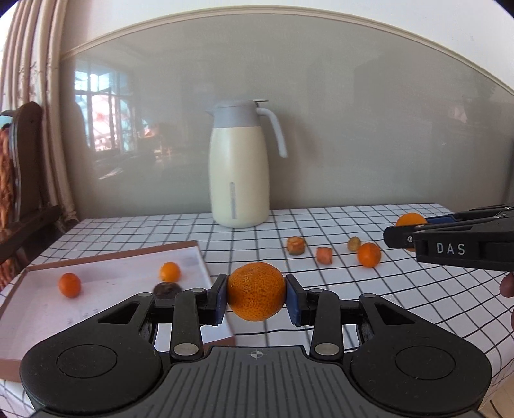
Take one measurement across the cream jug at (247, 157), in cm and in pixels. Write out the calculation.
Physical span ≈ 27.6 cm
Opposite edges: (246, 99), (250, 227)
Apparent span = √((250 - 246)² + (227 - 99)²) = 128 px
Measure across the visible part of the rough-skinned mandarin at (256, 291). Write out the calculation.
Physical span ≈ 3.5 cm
Opposite edges: (255, 262), (258, 321)
Apparent span = √((258 - 255)² + (321 - 262)²) = 59 px
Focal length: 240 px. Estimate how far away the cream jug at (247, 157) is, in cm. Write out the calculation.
Depth = focal length × physical span / apparent span = 240 × 27.6 / 128 = 51.8 cm
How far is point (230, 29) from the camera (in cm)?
48.9
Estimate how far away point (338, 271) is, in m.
0.374
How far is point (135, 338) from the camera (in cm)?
6.1
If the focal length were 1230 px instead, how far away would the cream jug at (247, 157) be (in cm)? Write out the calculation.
Depth = focal length × physical span / apparent span = 1230 × 27.6 / 128 = 265.2 cm
